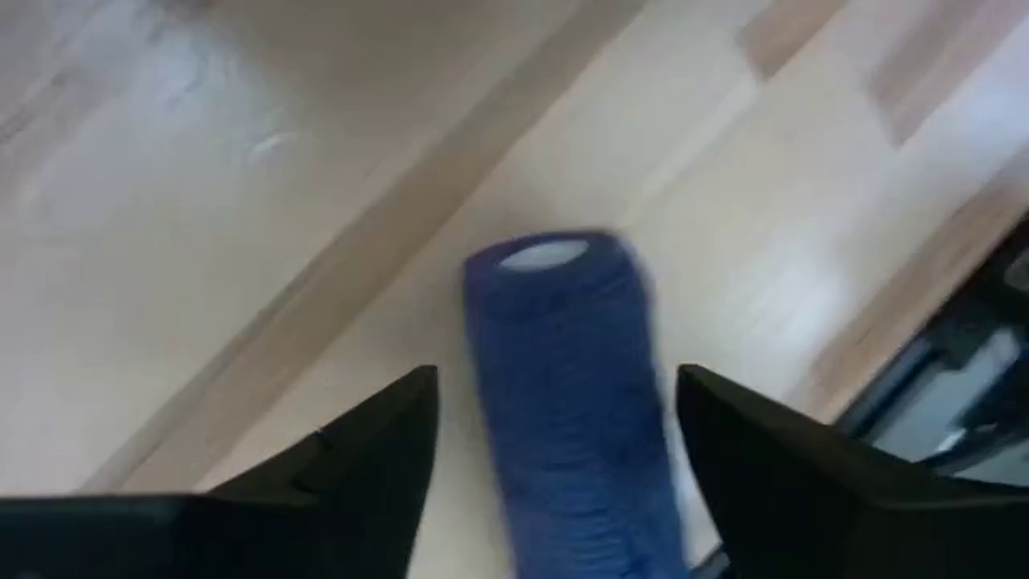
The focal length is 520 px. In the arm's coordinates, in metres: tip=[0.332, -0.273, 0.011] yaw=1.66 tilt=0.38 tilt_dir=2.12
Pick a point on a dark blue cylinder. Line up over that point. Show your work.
Dark blue cylinder: pixel (561, 394)
Going straight down, the gripper lands at: (566, 384)
Gap right in the image ≈ -0.002 m
Gap up in the image ≈ -0.001 m
Image right, in the arm's axes = (cos(yaw), sin(yaw)) = (cos(1.66), sin(1.66)) = (-0.089, 0.996)
Image up, in the arm's axes = (-sin(yaw), cos(yaw)) = (-0.996, -0.089)
Move = gap right * image right + gap up * image up = -0.002 * (-0.089, 0.996) + (-0.001) * (-0.996, -0.089) = (0.001, -0.002) m
Target = tip + move = (0.332, -0.273) + (0.001, -0.002) = (0.333, -0.275) m
Distance to move = sqrt(0.001^2 + (-0.002)^2) = 0.002 m
Lined up already (within 0.02 m)? 0.002 < 0.02, so yes
